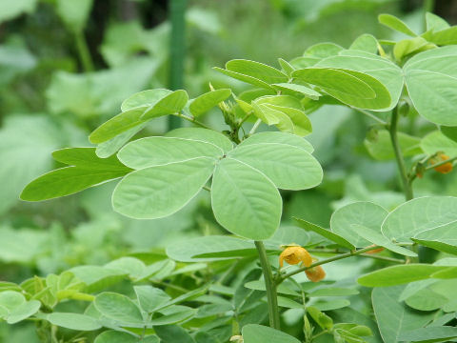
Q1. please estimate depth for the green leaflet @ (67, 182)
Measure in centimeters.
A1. The camera is 35.2 centimeters from the green leaflet @ (67, 182).

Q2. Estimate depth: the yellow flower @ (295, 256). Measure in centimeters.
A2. It's 34.4 centimeters away.

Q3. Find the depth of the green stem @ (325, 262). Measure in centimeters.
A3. 33.7 centimeters.

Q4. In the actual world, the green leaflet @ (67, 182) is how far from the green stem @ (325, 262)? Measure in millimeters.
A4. approx 95 millimeters

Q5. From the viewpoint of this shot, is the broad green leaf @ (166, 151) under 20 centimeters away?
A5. no

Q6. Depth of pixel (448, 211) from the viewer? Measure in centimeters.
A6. Close to 33.4 centimeters.

